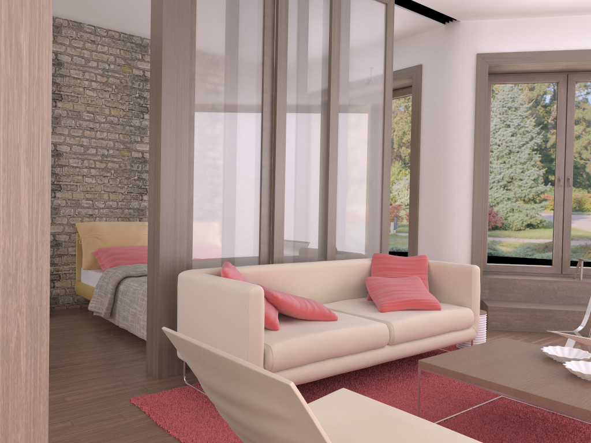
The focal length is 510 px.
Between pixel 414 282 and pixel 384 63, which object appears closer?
pixel 414 282

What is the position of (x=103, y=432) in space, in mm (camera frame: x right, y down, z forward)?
(-987, 1081, 2623)

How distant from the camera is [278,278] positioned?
3.78m

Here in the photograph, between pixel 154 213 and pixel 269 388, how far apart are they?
96.8 inches

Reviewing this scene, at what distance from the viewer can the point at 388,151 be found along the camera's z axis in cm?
486

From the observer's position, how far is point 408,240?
237 inches

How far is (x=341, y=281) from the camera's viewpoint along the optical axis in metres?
4.18

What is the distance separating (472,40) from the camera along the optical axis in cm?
551

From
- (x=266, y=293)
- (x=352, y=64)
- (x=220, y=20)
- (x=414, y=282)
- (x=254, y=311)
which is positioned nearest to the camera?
(x=254, y=311)

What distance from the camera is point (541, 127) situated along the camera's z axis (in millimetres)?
5733

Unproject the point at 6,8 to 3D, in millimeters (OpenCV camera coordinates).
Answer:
(-268, -197, 475)

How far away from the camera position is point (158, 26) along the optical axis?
11.3 ft

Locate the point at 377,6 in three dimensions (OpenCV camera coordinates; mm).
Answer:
(761, -1995, 4736)

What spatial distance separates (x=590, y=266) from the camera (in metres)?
5.66

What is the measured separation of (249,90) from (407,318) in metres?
2.08

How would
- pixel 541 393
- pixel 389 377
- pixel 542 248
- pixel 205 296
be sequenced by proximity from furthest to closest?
1. pixel 542 248
2. pixel 389 377
3. pixel 205 296
4. pixel 541 393

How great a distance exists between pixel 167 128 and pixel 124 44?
3.27 m

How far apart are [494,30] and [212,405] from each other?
476cm

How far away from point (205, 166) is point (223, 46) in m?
0.92

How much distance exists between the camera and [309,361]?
293cm

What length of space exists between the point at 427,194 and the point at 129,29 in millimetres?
3960

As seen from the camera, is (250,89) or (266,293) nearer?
(266,293)
